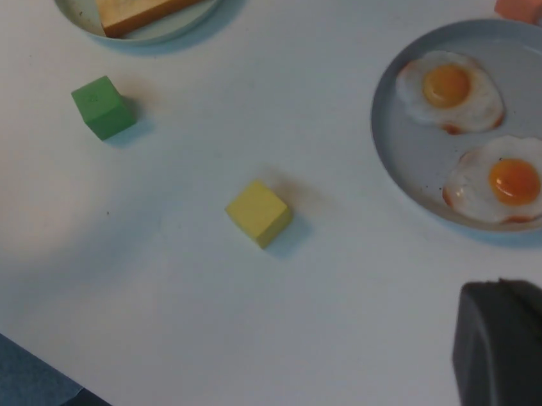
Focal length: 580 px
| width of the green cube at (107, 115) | 38 mm. |
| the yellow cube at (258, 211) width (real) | 43 mm. |
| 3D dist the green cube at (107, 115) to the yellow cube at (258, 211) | 160 mm. |
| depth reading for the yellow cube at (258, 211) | 434 mm. |
